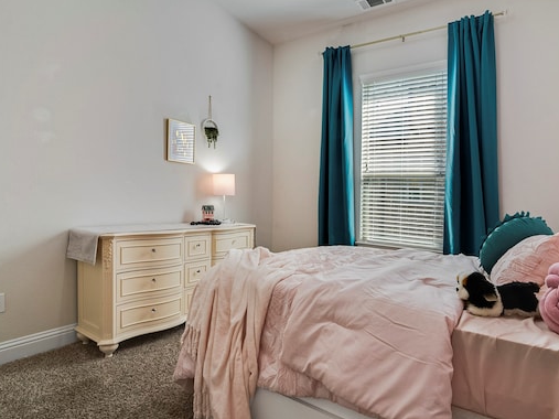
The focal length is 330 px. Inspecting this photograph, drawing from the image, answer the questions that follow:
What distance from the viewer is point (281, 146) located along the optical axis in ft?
14.1

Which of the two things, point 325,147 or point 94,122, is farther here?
point 325,147

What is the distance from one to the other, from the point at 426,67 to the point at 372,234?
1.82 m

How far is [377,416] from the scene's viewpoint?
39.2 inches

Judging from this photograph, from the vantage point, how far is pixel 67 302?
2.50m

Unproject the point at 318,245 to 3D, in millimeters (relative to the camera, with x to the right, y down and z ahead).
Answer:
(465, 427, 3840)

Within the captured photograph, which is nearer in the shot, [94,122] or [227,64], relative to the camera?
[94,122]

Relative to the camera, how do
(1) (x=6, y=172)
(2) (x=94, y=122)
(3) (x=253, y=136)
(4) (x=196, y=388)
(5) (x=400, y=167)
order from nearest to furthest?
(4) (x=196, y=388)
(1) (x=6, y=172)
(2) (x=94, y=122)
(5) (x=400, y=167)
(3) (x=253, y=136)

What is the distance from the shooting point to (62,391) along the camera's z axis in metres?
1.83

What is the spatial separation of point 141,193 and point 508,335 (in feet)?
9.19

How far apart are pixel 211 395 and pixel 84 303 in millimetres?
1525

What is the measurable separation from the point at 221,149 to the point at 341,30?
6.49ft

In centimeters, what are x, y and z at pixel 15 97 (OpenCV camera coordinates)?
(-170, -72, 226)

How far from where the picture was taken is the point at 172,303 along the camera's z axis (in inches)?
102

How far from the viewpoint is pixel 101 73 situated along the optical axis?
8.77 ft

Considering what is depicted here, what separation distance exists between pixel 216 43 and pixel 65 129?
1864 millimetres

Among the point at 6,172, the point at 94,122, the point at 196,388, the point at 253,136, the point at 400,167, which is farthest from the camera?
the point at 253,136

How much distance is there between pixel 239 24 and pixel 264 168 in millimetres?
1680

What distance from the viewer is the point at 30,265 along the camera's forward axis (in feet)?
7.64

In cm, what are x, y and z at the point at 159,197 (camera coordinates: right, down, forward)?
(-108, -10, 306)

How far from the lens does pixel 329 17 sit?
144 inches

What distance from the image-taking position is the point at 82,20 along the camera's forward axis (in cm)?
256

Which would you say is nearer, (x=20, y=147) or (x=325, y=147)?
(x=20, y=147)
